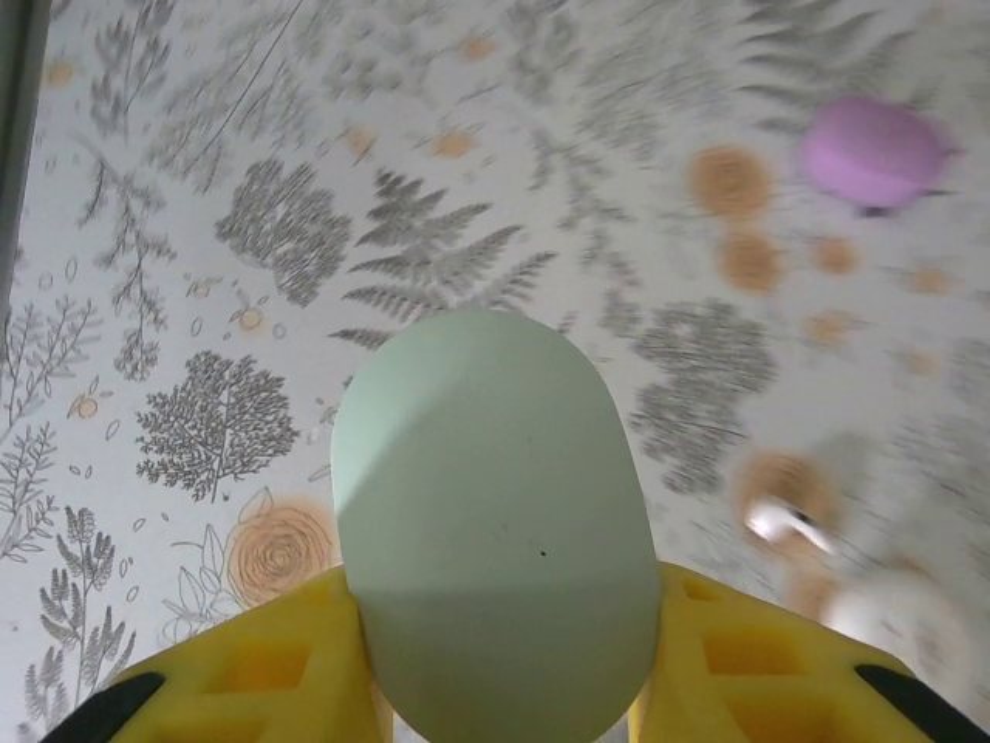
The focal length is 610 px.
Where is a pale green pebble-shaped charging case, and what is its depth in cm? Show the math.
Pixel: (500, 564)
Edge pixels: (346, 563), (642, 501)
Span in pixels = √((642 - 346)² + (563 - 501)²) = 302 px
Physical span ≈ 3.9 cm
Distance = focal length × physical span / span in pixels = 610 × 3.9 / 302 = 7.9 cm
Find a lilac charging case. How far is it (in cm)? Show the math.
Pixel: (871, 154)
Edge pixels: (813, 127), (937, 179)
Span in pixels = √((937 - 813)² + (179 - 127)²) = 134 px
Physical span ≈ 5.6 cm
Distance = focal length × physical span / span in pixels = 610 × 5.6 / 134 = 25.5 cm
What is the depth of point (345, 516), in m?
0.078
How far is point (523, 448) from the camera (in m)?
0.078
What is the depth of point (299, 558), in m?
0.226
